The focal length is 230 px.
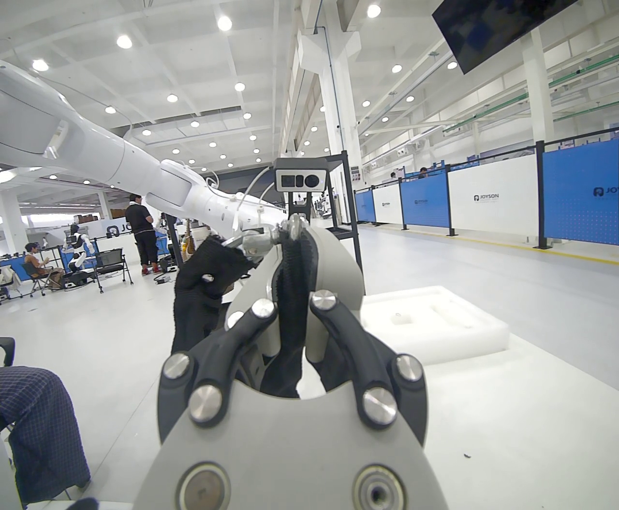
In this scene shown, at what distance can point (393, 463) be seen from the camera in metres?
0.050

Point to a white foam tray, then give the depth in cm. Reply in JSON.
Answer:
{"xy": [435, 319], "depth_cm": 44.9}

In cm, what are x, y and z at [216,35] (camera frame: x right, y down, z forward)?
(-127.8, -329.6, 338.7)

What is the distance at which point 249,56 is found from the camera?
388.6 cm

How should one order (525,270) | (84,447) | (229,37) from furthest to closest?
(229,37) > (525,270) > (84,447)

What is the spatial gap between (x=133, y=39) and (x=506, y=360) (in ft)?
16.743

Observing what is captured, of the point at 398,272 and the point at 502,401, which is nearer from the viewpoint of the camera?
the point at 502,401

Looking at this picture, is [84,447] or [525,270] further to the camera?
[525,270]

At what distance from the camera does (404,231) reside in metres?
4.633

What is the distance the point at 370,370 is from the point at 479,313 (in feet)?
1.535

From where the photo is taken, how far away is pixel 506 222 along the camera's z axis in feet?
9.176

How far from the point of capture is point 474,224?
3235 mm

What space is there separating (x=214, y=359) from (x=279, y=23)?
484.2 cm

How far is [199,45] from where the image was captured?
11.419 feet

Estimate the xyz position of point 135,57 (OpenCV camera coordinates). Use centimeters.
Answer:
(-258.7, -305.0, 343.3)

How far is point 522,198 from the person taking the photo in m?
2.542

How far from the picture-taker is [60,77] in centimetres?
339.5

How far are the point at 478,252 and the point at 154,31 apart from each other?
5.367m
